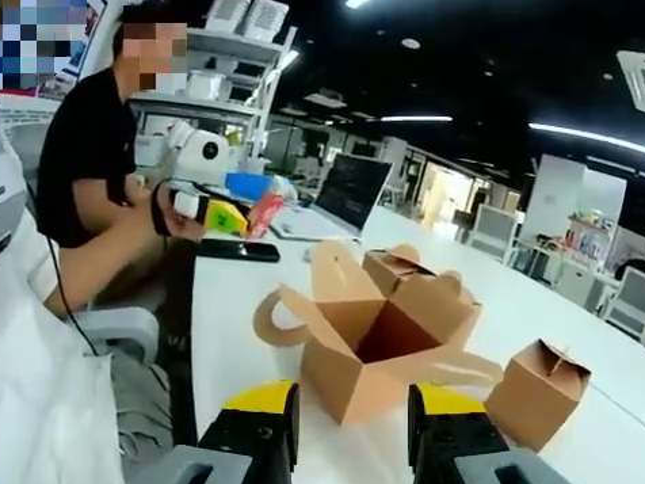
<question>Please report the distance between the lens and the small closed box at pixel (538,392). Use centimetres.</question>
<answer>19.3 centimetres</answer>
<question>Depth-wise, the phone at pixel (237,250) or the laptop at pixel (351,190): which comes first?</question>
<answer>The phone</answer>
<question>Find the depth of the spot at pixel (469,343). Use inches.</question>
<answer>15.7 inches</answer>
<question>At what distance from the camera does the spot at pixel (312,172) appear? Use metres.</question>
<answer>5.885 metres</answer>
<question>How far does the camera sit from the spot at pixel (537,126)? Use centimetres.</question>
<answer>314.0 centimetres</answer>
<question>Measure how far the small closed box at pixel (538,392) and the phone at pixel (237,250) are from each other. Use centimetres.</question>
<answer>54.7 centimetres</answer>
